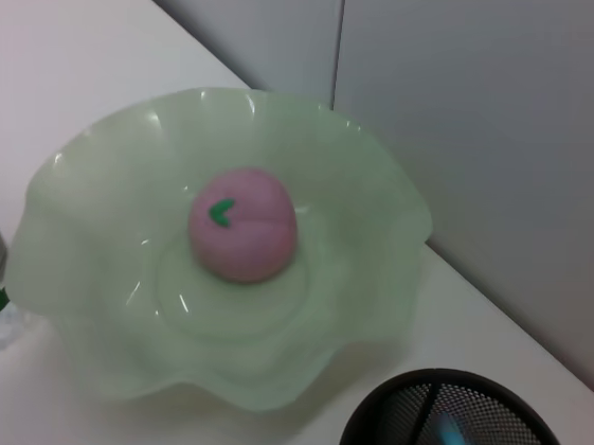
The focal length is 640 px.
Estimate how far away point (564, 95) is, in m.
0.28
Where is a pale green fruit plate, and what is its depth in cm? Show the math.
Location: (102, 264)
Edge pixels: (18, 230), (417, 265)
Apparent size = sqrt((417 - 18)^2 + (265 - 230)^2) = 401 px
Physical size: about 21.0 cm
Depth = focal length * physical size / apparent size = 640 * 21.0 / 401 = 33.5 cm
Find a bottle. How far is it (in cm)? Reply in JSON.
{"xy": [7, 318], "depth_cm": 35.5}
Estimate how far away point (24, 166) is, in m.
0.43
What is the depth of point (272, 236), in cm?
36.1
